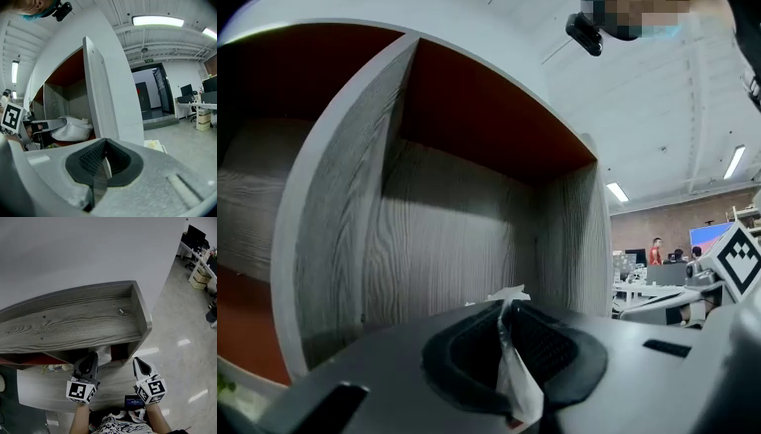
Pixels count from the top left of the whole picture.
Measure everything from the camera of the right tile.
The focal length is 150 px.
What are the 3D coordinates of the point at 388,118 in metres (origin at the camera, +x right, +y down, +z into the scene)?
(-0.081, -0.078, 0.098)

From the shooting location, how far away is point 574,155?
0.18 m

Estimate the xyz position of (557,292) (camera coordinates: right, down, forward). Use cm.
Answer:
(10.6, 11.9, 20.0)

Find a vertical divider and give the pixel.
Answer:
[338, 203]

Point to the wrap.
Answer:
(509,362)

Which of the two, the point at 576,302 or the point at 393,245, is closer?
the point at 393,245

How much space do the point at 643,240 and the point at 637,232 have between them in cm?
29.4

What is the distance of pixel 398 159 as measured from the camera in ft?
0.55

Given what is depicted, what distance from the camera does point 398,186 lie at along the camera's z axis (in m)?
0.16

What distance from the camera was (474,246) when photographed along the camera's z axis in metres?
0.20

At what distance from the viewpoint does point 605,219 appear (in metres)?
0.16

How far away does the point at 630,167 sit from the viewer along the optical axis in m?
2.12

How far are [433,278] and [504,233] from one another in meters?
0.12

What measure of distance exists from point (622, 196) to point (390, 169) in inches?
164.30

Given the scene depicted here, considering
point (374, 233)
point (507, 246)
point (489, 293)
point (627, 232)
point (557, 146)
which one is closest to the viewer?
point (374, 233)

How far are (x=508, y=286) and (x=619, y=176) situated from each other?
3.74 metres

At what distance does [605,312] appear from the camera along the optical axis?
13.1 cm

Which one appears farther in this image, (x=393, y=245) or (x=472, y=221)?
(x=472, y=221)

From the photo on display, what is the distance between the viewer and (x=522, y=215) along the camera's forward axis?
0.829 ft
